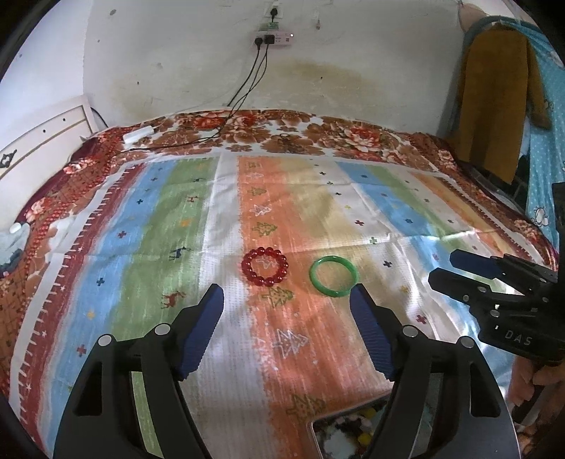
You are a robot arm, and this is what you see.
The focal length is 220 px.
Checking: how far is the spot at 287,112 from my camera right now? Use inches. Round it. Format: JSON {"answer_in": 35}
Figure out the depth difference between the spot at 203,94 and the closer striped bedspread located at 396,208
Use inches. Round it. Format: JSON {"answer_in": 11}
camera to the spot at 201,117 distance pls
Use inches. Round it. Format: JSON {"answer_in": 32}
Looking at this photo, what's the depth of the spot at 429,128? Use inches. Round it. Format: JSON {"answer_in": 41}
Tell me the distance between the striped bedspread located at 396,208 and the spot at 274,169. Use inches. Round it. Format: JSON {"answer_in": 13}
